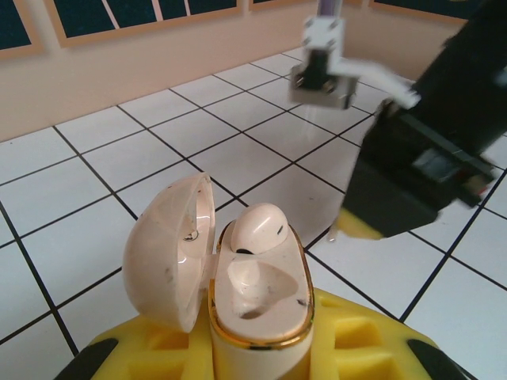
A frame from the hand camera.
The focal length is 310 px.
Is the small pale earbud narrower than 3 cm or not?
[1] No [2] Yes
2
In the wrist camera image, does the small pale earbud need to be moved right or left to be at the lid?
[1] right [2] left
2
